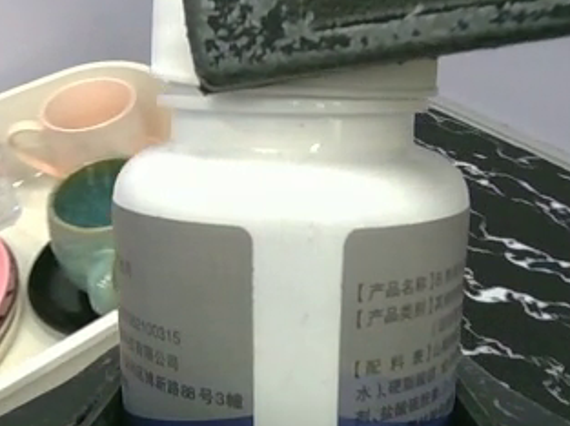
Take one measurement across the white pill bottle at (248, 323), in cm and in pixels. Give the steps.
Real size ≈ 4.6 cm
Endpoints: (118, 314), (458, 339)
Size in the image = √((458 - 118)² + (339 - 314)²) = 341 px
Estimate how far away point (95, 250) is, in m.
0.523
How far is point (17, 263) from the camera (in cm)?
59.5
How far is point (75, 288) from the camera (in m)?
0.567
